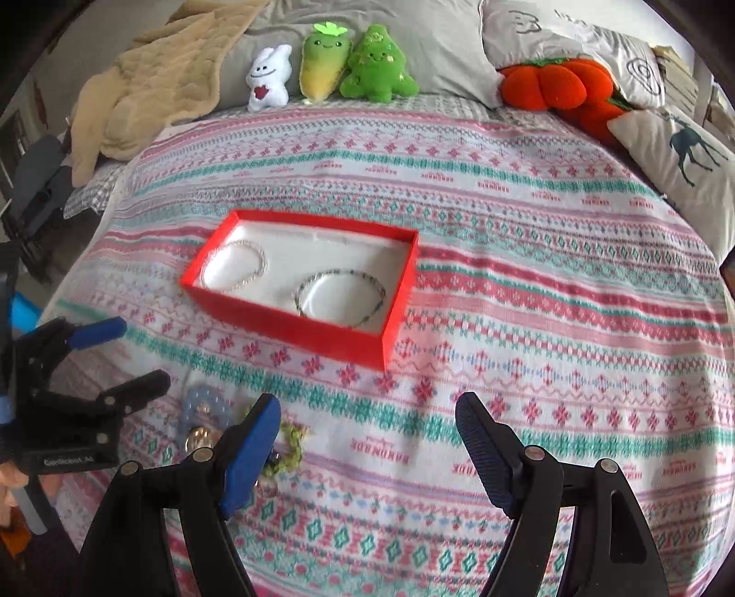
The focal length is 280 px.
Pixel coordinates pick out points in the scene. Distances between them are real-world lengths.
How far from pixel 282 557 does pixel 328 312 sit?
173 mm

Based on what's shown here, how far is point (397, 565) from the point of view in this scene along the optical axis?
0.429ft

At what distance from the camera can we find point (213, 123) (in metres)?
0.41

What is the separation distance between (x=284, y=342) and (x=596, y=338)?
0.907ft

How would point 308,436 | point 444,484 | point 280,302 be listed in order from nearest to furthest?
point 444,484 → point 308,436 → point 280,302

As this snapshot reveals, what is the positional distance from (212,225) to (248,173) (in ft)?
0.40

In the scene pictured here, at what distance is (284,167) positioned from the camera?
348 mm

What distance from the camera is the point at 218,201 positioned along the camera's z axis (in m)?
0.31

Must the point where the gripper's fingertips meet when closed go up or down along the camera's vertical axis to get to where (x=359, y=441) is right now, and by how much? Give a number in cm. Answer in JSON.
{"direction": "down", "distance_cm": 4.3}

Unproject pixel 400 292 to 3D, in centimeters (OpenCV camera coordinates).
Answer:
(2.1, -1.9, 18.2)

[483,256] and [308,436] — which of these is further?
[483,256]

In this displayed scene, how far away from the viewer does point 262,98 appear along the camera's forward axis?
1.527 ft

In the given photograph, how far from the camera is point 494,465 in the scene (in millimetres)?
72

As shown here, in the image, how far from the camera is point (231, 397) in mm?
202

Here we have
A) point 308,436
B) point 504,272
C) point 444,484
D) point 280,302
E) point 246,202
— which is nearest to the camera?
point 444,484

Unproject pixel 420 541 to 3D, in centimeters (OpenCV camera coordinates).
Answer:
(3.4, 14.3, 14.2)

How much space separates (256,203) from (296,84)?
441 mm

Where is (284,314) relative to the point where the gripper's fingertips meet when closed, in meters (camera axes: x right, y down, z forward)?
(-0.054, -0.041, 0.042)

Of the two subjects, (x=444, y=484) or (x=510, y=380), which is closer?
(x=444, y=484)

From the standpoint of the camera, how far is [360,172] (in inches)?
12.64

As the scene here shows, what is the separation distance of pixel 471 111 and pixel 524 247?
448 mm

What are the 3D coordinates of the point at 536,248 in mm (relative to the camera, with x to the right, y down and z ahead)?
(177, -78, 254)

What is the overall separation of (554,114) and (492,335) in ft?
2.36

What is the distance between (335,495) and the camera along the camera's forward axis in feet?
0.53

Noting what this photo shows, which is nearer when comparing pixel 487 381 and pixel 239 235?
pixel 487 381

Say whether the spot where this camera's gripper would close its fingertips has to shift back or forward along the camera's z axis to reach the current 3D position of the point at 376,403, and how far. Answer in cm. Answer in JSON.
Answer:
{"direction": "forward", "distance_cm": 6.3}

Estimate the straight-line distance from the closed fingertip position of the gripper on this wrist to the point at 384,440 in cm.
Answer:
6.7
